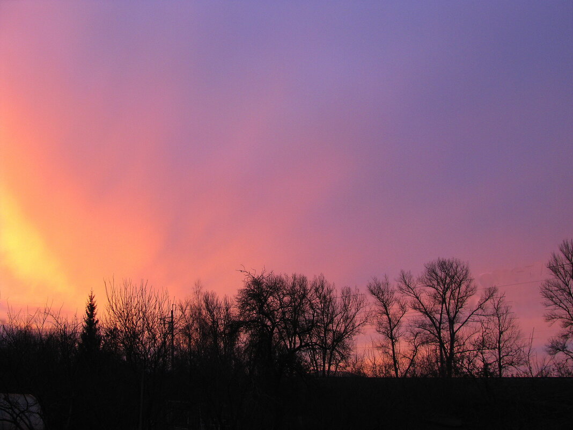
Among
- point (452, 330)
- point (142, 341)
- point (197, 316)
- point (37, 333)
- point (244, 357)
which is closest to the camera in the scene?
point (142, 341)

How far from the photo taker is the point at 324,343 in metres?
34.2

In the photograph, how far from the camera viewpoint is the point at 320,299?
5259 centimetres

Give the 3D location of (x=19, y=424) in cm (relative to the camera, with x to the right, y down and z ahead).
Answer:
(-927, 725, 1586)

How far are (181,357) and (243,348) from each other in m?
6.50

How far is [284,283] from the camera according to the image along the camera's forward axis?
1458 inches

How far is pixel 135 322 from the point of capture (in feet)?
67.9

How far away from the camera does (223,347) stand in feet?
95.9

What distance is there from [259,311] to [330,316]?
2057 centimetres

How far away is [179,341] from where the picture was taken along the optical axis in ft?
84.8

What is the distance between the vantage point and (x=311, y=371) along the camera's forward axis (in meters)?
34.1

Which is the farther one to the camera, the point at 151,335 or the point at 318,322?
the point at 318,322

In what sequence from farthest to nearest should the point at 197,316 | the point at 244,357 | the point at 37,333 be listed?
the point at 197,316
the point at 244,357
the point at 37,333

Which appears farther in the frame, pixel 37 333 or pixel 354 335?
pixel 354 335

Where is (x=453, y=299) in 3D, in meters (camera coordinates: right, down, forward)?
(18.89, 9.55, 51.88)

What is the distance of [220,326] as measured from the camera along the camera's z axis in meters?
32.9

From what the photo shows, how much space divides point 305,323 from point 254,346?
15.9ft

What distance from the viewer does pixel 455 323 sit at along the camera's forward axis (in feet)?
166

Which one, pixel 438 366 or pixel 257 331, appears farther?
pixel 438 366

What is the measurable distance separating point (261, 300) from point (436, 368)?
61.6 ft

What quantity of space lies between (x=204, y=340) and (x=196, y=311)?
20.5 meters

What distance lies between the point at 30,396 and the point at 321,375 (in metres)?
28.7

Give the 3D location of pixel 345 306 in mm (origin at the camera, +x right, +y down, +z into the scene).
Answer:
(7232, 11126, 55812)
